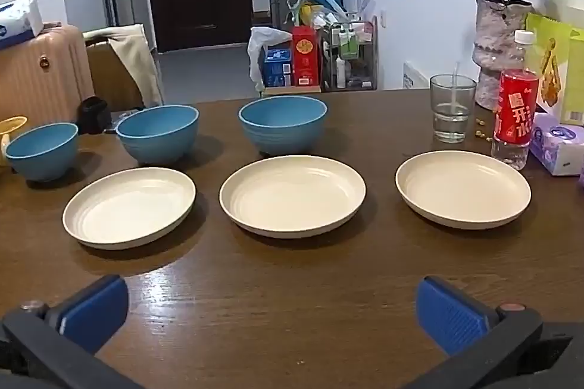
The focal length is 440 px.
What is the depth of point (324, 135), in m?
0.811
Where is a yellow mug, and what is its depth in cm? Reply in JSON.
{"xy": [6, 130], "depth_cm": 83.5}
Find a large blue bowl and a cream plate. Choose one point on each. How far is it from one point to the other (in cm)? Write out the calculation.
Large blue bowl: at (148, 138), depth ≈ 68.9 cm
Cream plate: at (287, 197), depth ≈ 62.2 cm
Difference across the image ≈ 23.7 cm
Depth difference = 68.9 - 62.2 = 6.7 cm
Straight-line distance = √(difference across the image² + depth difference²) = √(23.7² + 6.7²) = 24.6 cm
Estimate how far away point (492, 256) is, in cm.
47.6
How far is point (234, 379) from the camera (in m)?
0.366
